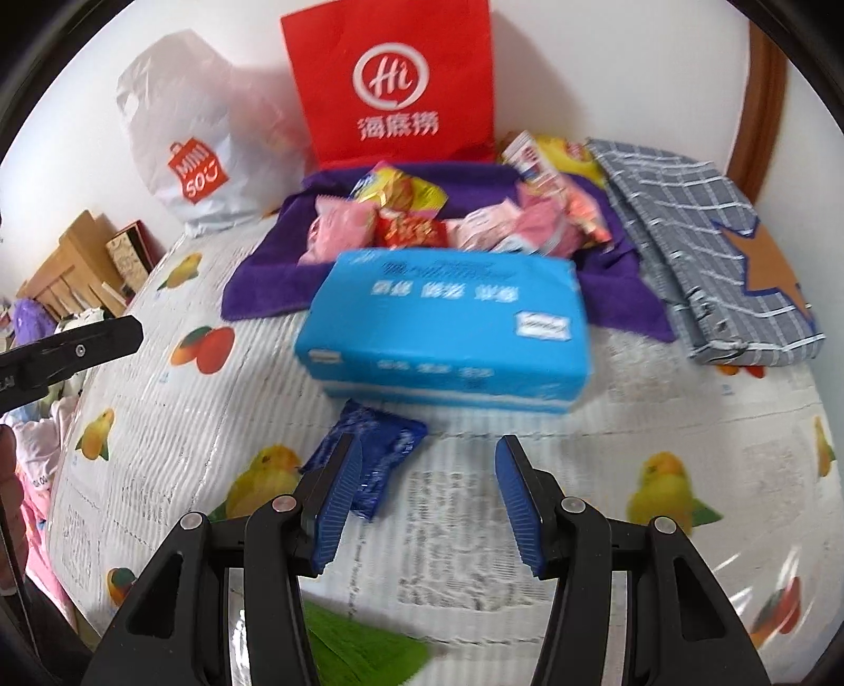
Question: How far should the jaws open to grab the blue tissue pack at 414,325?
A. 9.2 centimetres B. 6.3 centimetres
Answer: A.

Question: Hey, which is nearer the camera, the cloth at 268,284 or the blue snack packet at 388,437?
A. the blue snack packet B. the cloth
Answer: A.

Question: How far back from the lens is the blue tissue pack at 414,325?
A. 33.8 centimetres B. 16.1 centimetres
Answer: B.

